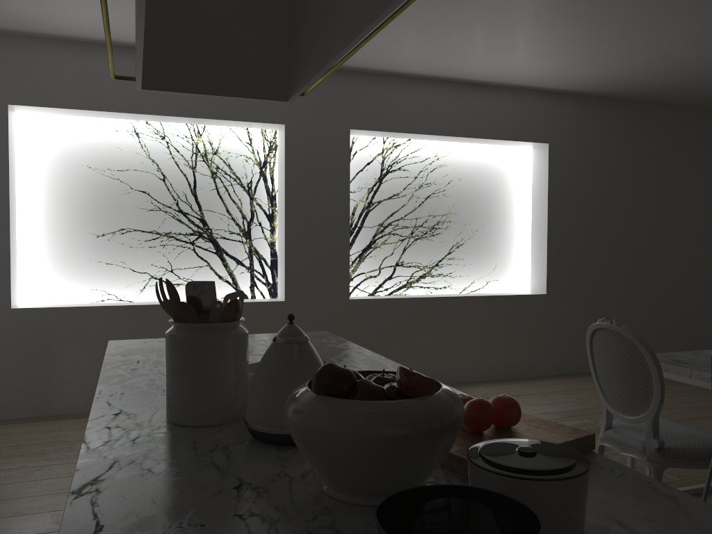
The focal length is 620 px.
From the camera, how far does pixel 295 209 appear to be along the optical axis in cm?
443

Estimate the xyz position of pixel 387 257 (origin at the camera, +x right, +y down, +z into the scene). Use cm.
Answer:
(26, -8, 513)

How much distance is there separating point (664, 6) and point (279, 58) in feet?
8.52

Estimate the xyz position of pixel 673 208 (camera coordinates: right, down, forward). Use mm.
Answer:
(2895, -530, 5624)

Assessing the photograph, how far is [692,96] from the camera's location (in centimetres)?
526

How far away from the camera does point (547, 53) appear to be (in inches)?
161

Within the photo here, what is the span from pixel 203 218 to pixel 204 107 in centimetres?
84

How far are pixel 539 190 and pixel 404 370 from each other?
15.4 feet

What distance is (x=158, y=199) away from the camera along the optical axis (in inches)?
177

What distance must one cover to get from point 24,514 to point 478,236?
400 cm

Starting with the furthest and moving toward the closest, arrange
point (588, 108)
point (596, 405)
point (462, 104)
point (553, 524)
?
point (588, 108) > point (462, 104) > point (596, 405) > point (553, 524)

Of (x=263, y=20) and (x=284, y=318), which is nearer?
(x=263, y=20)

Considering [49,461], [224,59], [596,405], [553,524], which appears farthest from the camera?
[596,405]

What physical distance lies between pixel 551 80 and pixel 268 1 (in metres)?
3.64

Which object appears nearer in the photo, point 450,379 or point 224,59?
point 224,59

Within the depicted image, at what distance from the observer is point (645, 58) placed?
4.21 m

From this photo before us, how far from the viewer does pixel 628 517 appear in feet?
2.75

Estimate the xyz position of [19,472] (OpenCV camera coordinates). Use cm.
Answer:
(-160, 98, 294)

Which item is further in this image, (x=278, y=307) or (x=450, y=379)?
(x=450, y=379)

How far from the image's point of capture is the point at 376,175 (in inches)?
200

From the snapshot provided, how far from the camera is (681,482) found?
286 cm

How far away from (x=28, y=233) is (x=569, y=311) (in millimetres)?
4248

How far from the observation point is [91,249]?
4.36m
